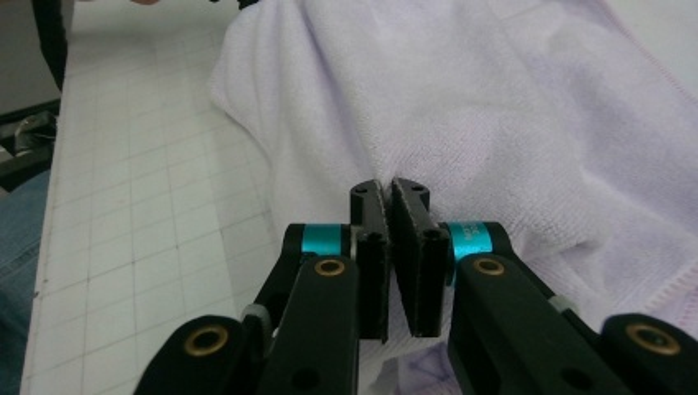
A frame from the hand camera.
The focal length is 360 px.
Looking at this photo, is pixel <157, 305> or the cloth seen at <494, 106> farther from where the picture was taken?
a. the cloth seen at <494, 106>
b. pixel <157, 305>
b
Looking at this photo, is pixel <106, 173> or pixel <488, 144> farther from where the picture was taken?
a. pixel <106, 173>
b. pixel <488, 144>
a
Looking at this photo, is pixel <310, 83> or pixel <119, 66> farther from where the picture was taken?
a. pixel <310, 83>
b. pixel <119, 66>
b
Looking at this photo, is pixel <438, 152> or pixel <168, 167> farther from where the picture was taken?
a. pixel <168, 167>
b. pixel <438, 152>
a
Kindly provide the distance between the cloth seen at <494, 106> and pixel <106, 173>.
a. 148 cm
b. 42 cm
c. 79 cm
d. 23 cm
d
